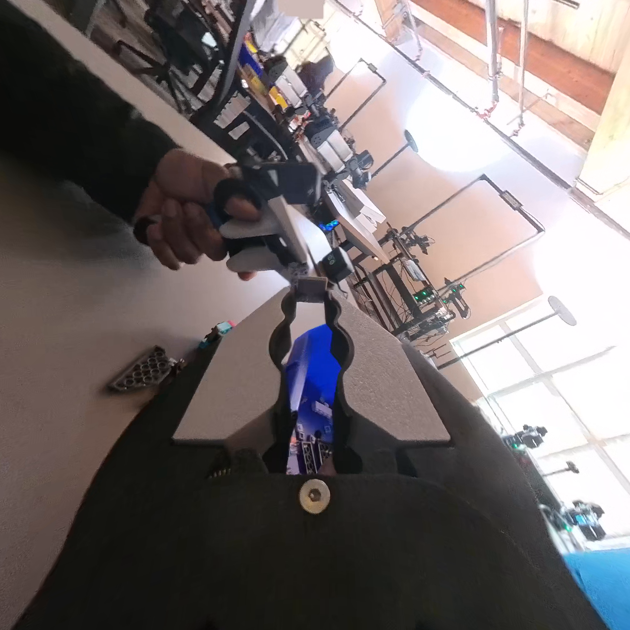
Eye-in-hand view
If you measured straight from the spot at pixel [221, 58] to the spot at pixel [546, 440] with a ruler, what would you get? About 5.21m.
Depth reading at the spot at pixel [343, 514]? I'd estimate 0.05m.
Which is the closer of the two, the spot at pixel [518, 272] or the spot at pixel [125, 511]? Should be the spot at pixel [125, 511].
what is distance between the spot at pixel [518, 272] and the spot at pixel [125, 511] That's roughly 4.18m.
